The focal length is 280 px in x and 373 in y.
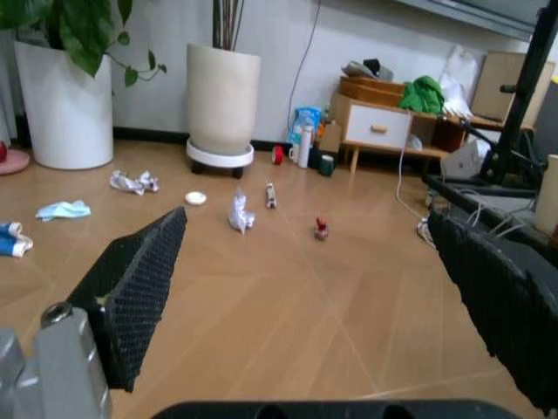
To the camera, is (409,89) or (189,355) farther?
(409,89)

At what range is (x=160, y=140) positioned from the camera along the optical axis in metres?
1.819

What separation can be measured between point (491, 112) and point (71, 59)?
9.462 feet

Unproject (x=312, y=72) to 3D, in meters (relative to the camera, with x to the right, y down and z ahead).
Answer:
(0.241, -0.721, 1.973)

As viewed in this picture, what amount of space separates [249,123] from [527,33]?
7.767ft

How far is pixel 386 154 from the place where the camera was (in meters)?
2.360

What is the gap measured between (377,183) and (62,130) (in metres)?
1.768

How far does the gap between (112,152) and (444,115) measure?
6.995ft

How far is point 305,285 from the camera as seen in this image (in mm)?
922

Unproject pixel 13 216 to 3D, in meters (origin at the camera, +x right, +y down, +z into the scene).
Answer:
(-0.912, 0.018, 0.945)

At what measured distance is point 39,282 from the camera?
74.2cm

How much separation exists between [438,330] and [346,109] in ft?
4.146

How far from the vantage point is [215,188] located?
4.591 feet

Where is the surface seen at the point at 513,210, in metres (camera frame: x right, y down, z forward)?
(1.281, 0.007, 1.508)

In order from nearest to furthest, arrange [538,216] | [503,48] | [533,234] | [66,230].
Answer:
[66,230] < [533,234] < [538,216] < [503,48]

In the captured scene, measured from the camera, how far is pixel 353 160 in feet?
6.454

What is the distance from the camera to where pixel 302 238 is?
1.162m

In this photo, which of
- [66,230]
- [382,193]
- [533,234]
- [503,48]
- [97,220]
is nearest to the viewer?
[66,230]

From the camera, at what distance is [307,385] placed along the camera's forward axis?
641mm

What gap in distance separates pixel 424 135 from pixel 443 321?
172.1 centimetres

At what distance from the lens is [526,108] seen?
1592mm

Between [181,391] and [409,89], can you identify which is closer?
[181,391]

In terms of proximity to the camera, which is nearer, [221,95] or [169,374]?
[169,374]
